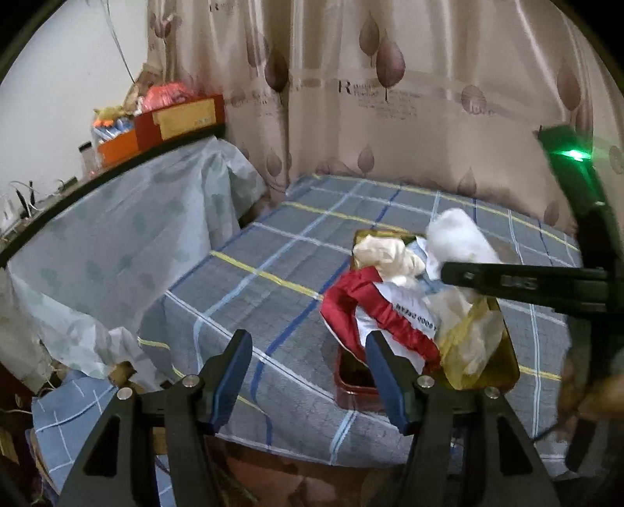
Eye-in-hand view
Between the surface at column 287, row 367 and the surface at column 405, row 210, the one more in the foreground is the surface at column 287, row 367.
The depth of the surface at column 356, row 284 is 181 millimetres.
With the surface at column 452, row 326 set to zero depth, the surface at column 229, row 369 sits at -103 millimetres.
